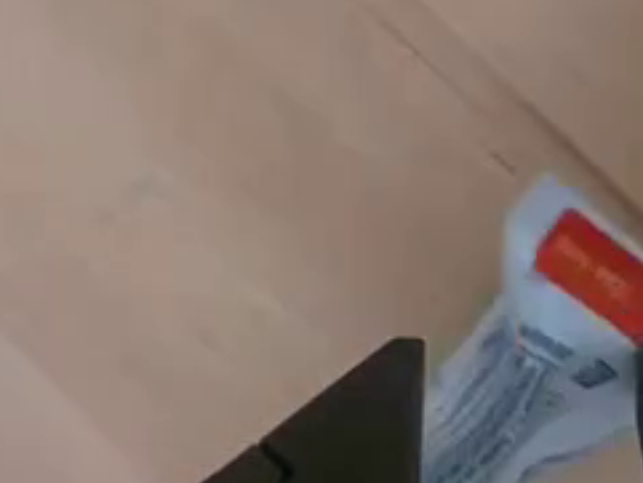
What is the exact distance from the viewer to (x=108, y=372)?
15.4 cm

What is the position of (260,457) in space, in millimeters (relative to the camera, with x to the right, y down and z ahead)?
(-5, 18, 74)

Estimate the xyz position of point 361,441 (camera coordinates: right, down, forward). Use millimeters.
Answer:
(4, 17, 76)

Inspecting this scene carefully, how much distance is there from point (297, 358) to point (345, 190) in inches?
1.11

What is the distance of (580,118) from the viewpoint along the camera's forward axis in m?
0.113

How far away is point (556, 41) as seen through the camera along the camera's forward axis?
112 millimetres

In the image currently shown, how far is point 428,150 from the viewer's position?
0.123 m

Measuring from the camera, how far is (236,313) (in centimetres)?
14.1

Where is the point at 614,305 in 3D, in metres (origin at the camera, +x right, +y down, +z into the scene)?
(0.038, 0.008, 0.107)

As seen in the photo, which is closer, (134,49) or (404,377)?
(404,377)

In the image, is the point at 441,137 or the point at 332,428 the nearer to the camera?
the point at 332,428

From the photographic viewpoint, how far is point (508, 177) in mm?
119

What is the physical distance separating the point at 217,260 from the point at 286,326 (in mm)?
15

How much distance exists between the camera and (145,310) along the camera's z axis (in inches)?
5.83

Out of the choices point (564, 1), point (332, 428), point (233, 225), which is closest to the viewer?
point (332, 428)

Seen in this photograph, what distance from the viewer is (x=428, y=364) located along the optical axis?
129mm

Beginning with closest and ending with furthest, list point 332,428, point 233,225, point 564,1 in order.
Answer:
point 332,428
point 564,1
point 233,225

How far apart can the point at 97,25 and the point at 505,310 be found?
7.7 cm

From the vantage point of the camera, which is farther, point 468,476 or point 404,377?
point 468,476

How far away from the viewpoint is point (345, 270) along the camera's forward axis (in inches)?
5.19

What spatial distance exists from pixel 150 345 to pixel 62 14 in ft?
0.178

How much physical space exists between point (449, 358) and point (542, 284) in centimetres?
2.2
